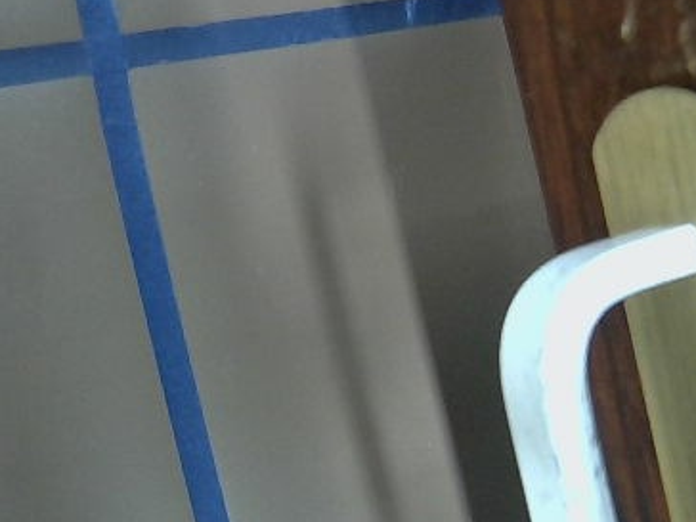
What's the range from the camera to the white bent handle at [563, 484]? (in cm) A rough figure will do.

The camera is 14 cm from the white bent handle at [563, 484].

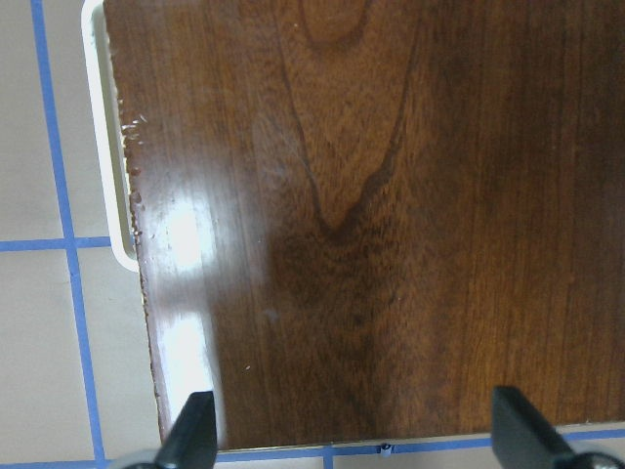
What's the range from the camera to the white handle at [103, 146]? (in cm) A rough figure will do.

The camera is 28 cm from the white handle at [103, 146].

